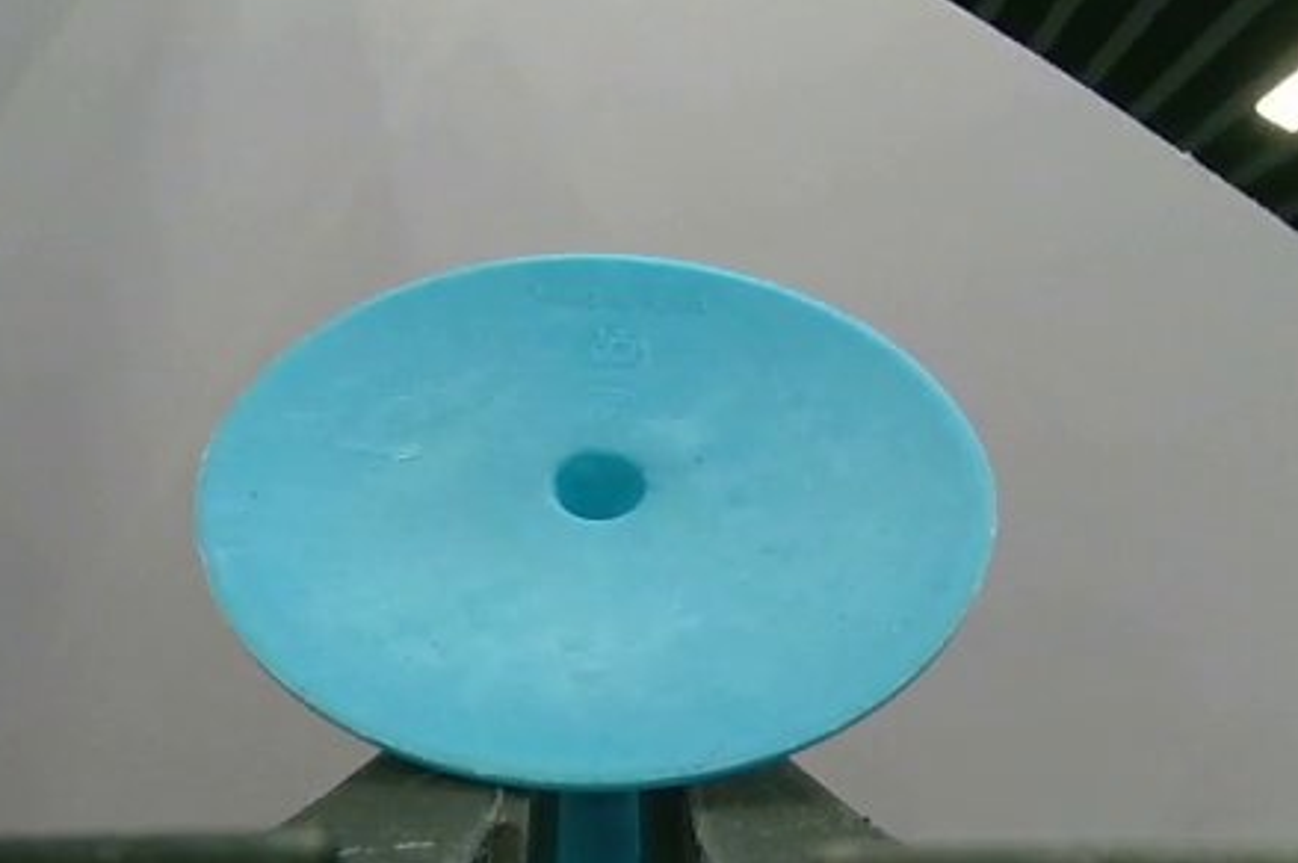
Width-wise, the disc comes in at 7.3 centimeters.
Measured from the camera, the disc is 10.9 centimeters away.
